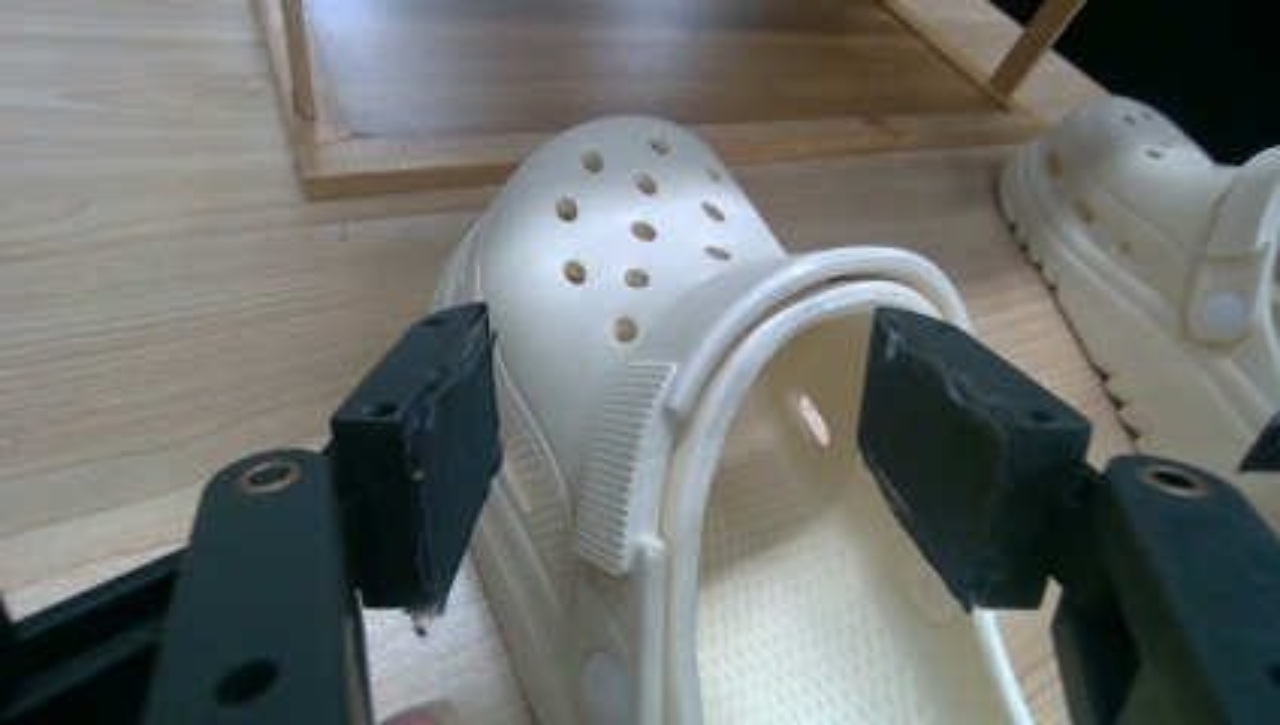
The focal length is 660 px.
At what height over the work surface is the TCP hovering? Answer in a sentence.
The fingertips are 9.9 centimetres off the work surface.
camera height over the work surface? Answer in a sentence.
The lens's height over the work surface is 17.8 centimetres.
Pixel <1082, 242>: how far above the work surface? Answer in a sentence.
Relative to the work surface, the height of pixel <1082, 242> is 2.5 centimetres.
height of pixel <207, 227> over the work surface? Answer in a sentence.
Relative to the work surface, the height of pixel <207, 227> is 0.0 centimetres.
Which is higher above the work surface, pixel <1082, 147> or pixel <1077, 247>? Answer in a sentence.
The one that's higher is pixel <1082, 147>.
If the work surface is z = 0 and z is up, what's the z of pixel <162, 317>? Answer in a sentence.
Relative to the work surface, the height of pixel <162, 317> is 0.0 centimetres.
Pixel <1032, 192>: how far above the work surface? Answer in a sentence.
Relative to the work surface, the height of pixel <1032, 192> is 1.9 centimetres.
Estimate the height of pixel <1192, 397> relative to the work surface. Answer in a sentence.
Relative to the work surface, the height of pixel <1192, 397> is 2.9 centimetres.
